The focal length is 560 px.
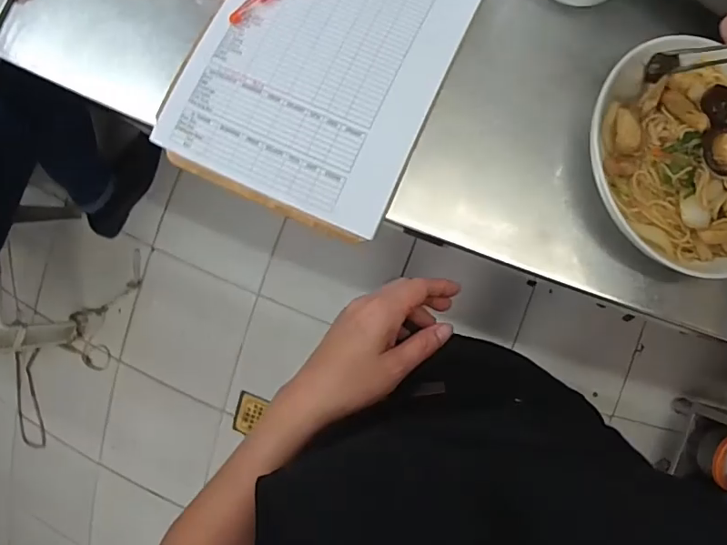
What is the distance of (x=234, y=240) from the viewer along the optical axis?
127.3 centimetres

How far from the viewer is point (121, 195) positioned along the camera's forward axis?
1217 mm

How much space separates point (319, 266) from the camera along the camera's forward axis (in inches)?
50.09

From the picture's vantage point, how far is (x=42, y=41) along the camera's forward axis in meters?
0.470

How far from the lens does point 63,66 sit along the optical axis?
46.2 cm

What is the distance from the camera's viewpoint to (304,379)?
0.369 m

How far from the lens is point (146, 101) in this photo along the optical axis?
45.5cm

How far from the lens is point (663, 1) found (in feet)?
1.576

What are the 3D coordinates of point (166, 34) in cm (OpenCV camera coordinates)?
(-18.9, -20.2, 45.2)

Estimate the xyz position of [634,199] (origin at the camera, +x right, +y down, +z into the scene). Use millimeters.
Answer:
(221, -58, 420)

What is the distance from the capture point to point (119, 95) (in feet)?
1.498
